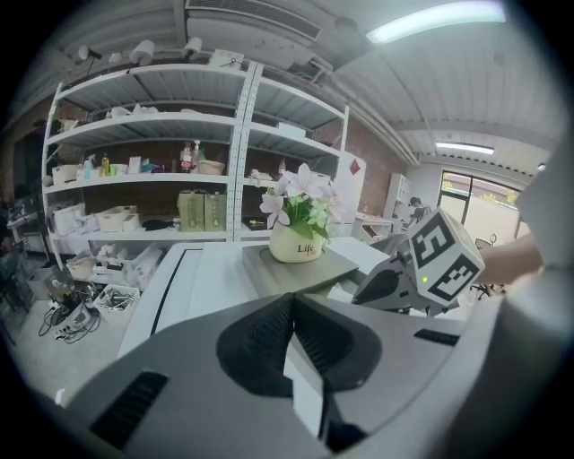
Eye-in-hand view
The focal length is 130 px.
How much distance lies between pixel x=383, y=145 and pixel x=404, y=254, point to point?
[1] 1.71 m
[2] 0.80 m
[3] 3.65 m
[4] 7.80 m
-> 3
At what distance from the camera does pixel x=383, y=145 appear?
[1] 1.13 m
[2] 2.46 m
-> 2
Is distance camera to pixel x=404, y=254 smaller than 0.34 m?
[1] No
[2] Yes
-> 2
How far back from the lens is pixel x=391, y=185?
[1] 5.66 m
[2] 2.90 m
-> 2
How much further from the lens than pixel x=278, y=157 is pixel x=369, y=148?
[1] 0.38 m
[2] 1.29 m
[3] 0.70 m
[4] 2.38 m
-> 3
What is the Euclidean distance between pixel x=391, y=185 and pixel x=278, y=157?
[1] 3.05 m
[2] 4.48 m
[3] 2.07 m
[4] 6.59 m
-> 1
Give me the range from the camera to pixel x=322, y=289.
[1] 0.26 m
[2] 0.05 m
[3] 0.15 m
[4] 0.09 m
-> 1
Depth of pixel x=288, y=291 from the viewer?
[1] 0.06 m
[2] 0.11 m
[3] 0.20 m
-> 3
